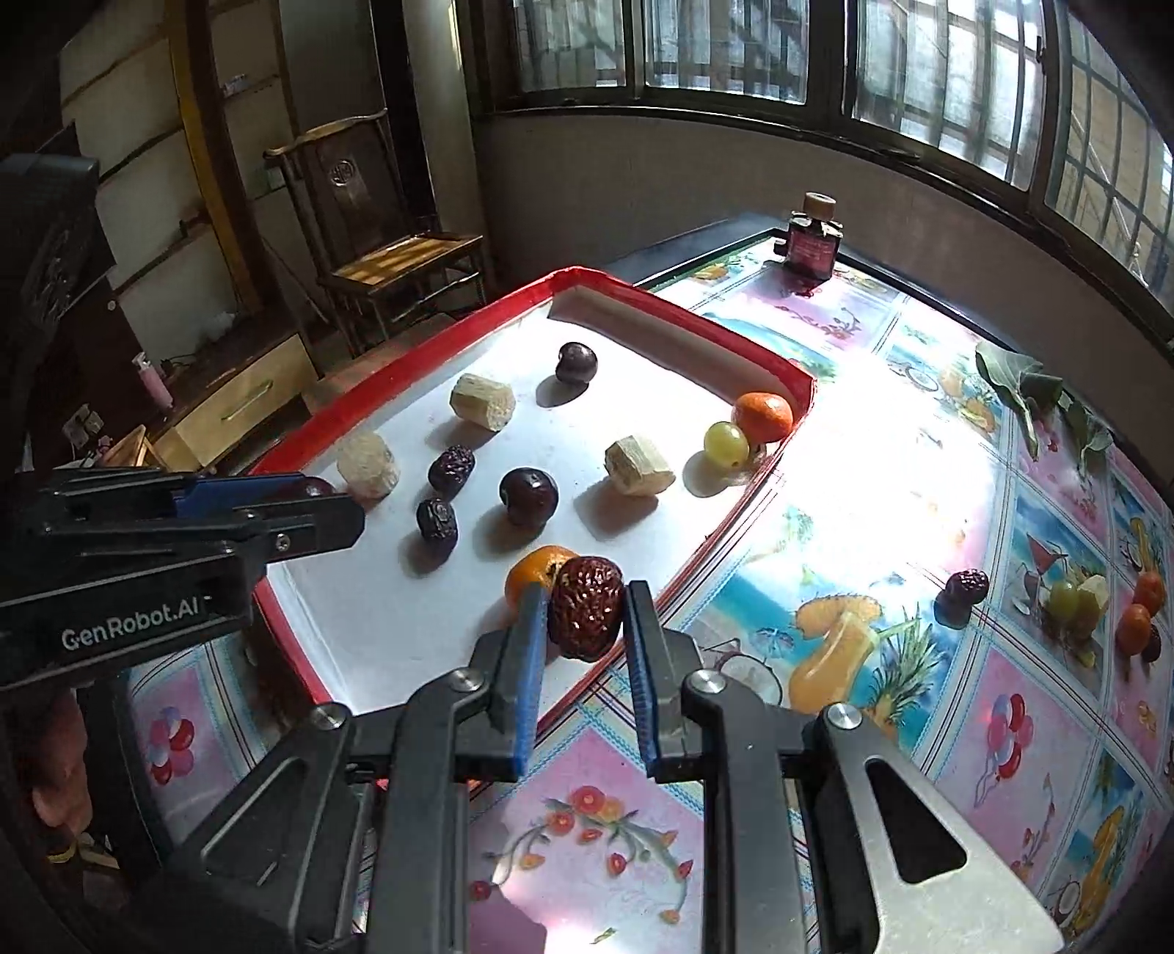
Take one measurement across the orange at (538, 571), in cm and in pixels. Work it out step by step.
Physical size ≈ 3.1 cm
Edge pixels: (505, 590), (574, 552)
Apparent size = √((574 − 505)² + (590 − 552)²) = 79 px
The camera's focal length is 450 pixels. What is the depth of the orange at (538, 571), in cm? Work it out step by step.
Distance from the camera = focal length × physical size / apparent size = 450 × 3.1 / 79 = 17.7 cm
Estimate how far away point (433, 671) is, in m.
0.172
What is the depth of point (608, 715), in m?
0.162
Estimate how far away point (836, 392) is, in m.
0.278
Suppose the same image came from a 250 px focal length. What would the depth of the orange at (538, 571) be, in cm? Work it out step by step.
Distance from the camera = focal length × physical size / apparent size = 250 × 3.1 / 79 = 9.8 cm
